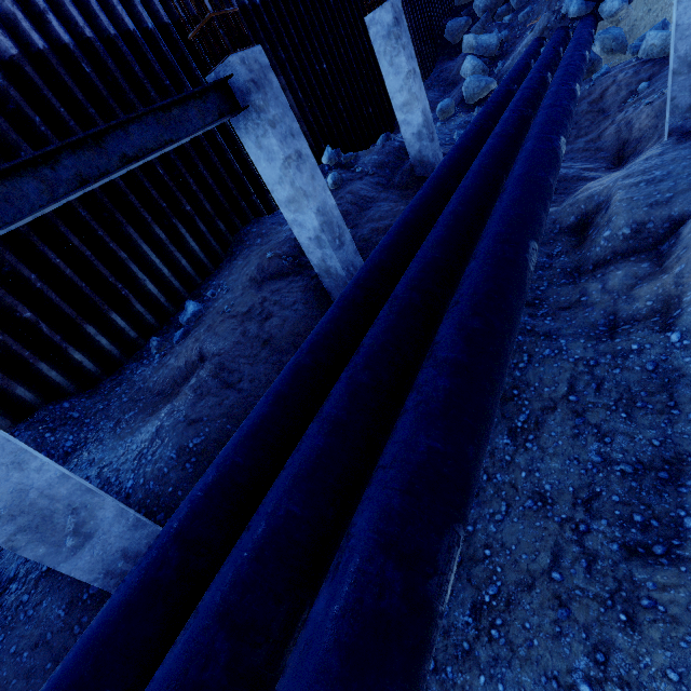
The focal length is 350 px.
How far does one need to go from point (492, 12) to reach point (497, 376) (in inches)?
1024

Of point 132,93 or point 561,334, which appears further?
point 132,93

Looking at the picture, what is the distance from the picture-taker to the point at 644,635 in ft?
8.13

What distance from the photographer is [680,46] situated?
576cm

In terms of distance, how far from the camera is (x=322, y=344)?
3.86 meters

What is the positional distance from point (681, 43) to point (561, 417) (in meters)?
6.81

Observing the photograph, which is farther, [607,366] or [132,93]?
[132,93]

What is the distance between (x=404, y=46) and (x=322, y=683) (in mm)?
10149

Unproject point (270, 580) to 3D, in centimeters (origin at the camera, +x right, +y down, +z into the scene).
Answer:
(-47, 146, 215)

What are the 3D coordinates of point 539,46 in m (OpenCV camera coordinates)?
(7.26, -11.19, 12.95)

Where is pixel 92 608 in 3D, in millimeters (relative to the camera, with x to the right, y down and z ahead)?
(-2884, 2995, 3936)

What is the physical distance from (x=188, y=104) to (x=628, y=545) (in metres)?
6.41

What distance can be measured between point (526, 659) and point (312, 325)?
507 cm

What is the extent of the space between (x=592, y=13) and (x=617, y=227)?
13531mm

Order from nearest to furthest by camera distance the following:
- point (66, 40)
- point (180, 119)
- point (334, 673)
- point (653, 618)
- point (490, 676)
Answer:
point (334, 673), point (653, 618), point (490, 676), point (180, 119), point (66, 40)

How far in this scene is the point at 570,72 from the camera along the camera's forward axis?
306 inches

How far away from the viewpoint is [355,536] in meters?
2.06

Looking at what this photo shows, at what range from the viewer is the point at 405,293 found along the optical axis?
382cm

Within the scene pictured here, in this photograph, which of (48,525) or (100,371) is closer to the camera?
(48,525)

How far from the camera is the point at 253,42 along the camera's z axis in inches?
385

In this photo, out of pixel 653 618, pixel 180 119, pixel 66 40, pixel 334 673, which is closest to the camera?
pixel 334 673

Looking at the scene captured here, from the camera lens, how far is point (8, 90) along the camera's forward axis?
19.3ft

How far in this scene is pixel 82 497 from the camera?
10.1ft
